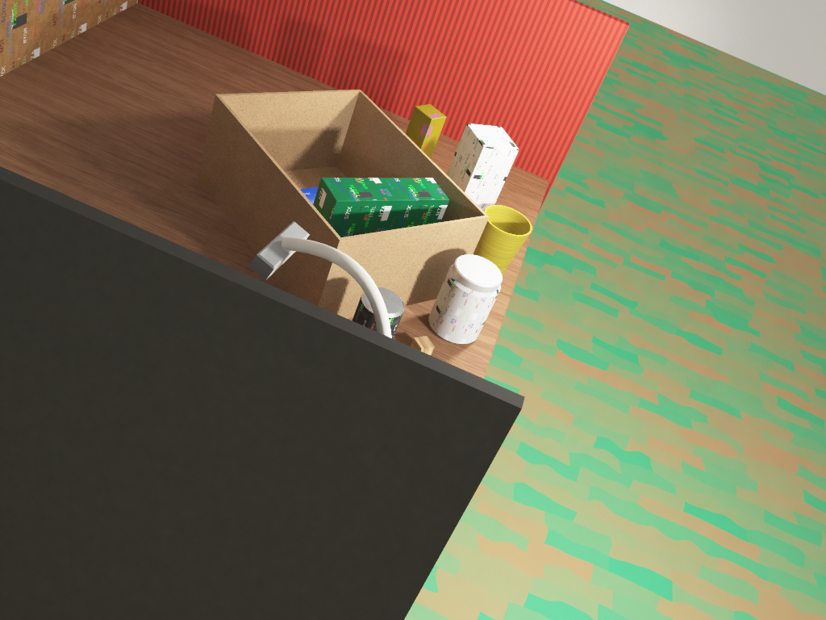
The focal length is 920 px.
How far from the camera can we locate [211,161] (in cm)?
158.3

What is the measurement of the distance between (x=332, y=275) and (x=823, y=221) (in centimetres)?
335.4

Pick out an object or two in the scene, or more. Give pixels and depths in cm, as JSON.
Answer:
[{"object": "cube", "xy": [423, 345], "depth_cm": 143.7}]

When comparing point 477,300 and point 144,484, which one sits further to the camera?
point 477,300

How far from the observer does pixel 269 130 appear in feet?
5.399

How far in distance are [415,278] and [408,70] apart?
0.686 metres

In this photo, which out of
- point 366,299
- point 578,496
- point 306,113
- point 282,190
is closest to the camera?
point 366,299

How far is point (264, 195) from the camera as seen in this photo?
146.5cm

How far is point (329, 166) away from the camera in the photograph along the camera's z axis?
1.799 meters

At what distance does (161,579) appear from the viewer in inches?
50.51

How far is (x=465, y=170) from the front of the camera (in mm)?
1636

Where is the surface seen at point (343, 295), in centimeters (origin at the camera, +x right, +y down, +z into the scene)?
(-10.8, -2.2, 142.0)

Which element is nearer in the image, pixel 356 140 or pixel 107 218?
pixel 107 218

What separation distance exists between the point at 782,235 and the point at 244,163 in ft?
9.720

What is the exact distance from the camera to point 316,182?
174.2cm

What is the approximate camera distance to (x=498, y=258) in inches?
65.03

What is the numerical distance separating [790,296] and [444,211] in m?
2.348

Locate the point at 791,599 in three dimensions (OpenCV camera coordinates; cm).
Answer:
(92.6, 70.7, 224.6)
